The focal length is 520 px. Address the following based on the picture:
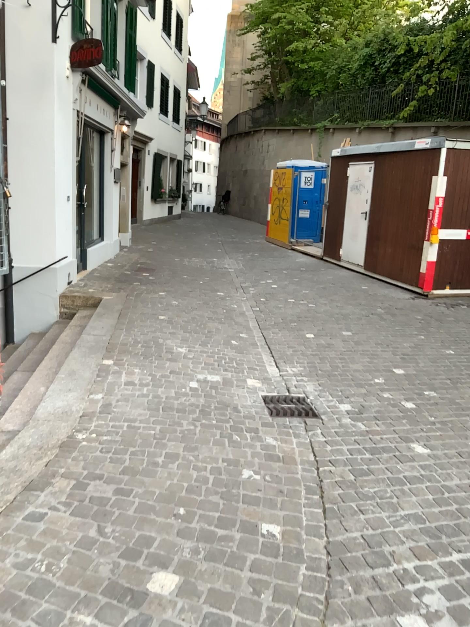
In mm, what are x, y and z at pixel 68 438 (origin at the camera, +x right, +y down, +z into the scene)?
(-993, 751, 3111)

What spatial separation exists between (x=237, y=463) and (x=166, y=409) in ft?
2.70

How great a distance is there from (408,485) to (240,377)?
6.20ft

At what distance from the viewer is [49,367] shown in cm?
442

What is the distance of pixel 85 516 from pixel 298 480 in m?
1.17

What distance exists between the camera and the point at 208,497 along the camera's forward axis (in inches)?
105

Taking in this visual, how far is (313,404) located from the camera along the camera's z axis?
13.4 ft

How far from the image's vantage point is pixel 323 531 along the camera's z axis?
8.23ft

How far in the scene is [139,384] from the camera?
407 cm

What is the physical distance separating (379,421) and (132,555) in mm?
2192

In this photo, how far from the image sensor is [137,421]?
135 inches

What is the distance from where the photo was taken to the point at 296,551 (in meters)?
2.36

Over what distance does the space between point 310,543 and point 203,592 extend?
59cm

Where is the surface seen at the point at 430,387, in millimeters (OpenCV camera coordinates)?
(1681, 650, 4527)

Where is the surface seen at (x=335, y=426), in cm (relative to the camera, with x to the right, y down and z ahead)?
(70, 81, 370)

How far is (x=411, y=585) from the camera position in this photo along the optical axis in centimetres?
218

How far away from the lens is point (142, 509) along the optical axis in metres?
2.52
